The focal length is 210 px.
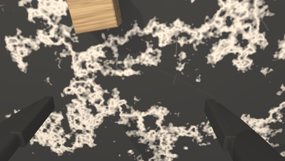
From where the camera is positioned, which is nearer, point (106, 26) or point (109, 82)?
point (106, 26)

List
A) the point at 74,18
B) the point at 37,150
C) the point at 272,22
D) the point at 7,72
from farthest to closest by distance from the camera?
1. the point at 37,150
2. the point at 7,72
3. the point at 272,22
4. the point at 74,18

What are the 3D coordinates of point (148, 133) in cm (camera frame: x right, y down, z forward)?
(0.6, 5.2, 21.1)

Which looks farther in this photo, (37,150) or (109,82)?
(37,150)

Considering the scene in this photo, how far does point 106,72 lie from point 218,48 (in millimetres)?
96

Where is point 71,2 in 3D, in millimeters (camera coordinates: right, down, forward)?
(-46, -51, 139)

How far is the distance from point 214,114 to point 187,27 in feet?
0.279

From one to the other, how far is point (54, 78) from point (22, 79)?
0.029 m

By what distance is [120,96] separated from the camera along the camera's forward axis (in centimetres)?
19.7

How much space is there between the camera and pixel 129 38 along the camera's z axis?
0.580 ft

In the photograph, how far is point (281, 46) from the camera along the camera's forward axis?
0.580ft

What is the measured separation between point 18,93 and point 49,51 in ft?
0.173

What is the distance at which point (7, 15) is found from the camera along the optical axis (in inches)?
6.76

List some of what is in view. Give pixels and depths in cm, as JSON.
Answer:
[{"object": "block", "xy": [94, 14], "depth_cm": 14.2}]

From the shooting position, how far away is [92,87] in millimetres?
194

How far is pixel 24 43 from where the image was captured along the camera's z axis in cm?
18.0

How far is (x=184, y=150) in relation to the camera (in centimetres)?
21.8

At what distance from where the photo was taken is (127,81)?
0.191 metres
